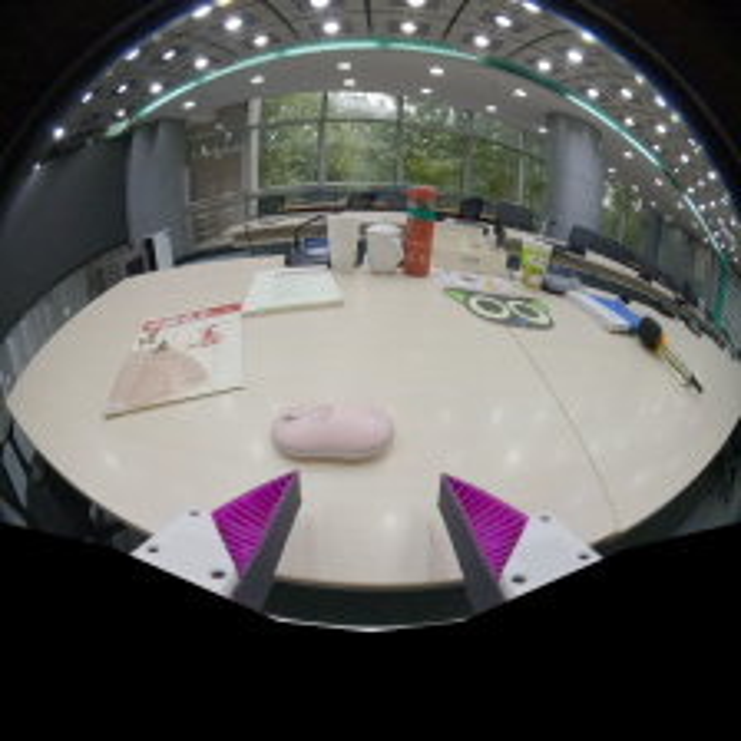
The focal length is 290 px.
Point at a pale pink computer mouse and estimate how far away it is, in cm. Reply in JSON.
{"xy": [345, 431], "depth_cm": 23.0}
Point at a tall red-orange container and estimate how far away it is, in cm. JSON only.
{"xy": [421, 203], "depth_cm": 56.8}
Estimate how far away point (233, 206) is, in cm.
424.0
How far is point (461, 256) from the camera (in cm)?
72.2
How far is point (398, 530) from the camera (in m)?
0.18
